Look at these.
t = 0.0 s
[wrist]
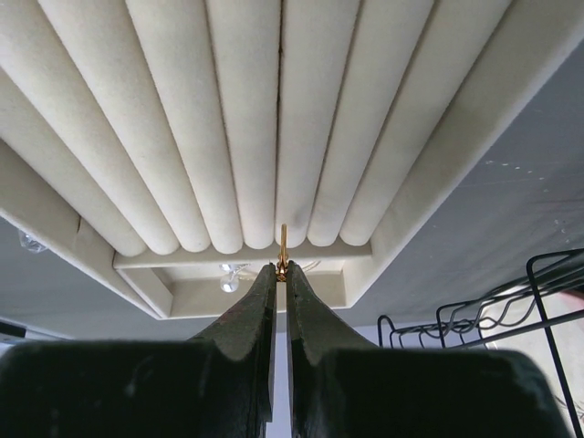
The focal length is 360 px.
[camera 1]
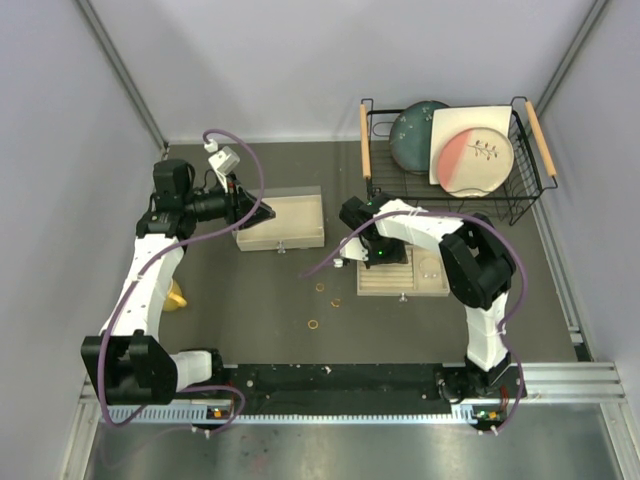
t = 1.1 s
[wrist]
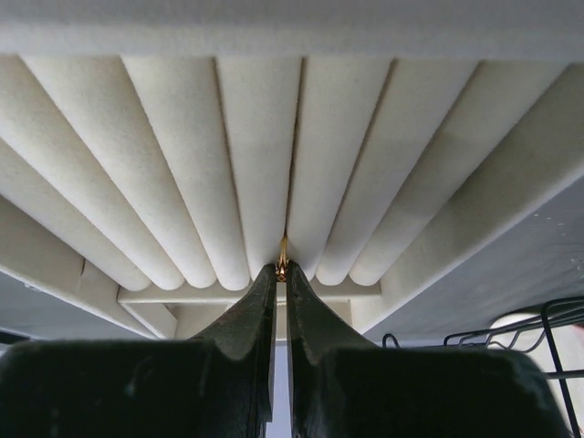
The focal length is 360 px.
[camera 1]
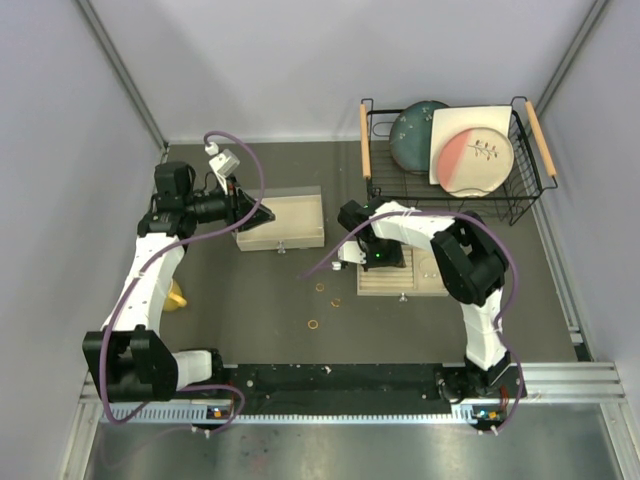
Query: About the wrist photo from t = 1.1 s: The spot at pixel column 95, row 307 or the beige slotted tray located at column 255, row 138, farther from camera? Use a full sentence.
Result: Between the spot at pixel column 95, row 307 and the beige slotted tray located at column 255, row 138, the more distant from the lens is the spot at pixel column 95, row 307.
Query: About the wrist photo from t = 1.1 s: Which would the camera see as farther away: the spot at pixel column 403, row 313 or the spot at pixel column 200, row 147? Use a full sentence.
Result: Of the spot at pixel column 403, row 313 and the spot at pixel column 200, row 147, the more distant from the viewpoint is the spot at pixel column 403, row 313.
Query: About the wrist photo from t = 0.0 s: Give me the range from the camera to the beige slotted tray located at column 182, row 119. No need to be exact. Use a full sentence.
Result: The z-distance from the camera to the beige slotted tray located at column 182, row 119 is 9 centimeters.
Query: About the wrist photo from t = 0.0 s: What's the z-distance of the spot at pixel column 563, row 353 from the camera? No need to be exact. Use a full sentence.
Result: The spot at pixel column 563, row 353 appears at a camera distance of 33 centimeters.
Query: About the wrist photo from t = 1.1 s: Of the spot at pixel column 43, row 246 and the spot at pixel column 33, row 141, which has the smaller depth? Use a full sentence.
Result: Between the spot at pixel column 43, row 246 and the spot at pixel column 33, row 141, the one more in the foreground is the spot at pixel column 33, row 141.
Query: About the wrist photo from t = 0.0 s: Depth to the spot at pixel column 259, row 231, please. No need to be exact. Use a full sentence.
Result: Relative to the camera, the spot at pixel column 259, row 231 sits at a depth of 16 centimeters.
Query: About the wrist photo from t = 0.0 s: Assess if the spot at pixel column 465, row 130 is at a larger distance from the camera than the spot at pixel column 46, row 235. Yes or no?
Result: no
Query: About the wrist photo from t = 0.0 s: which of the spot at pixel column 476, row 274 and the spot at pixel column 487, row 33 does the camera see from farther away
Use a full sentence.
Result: Between the spot at pixel column 476, row 274 and the spot at pixel column 487, row 33, the greater distance from the camera belongs to the spot at pixel column 476, row 274.
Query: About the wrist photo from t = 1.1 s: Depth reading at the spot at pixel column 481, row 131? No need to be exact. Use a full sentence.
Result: The distance from the camera to the spot at pixel column 481, row 131 is 7 centimeters.
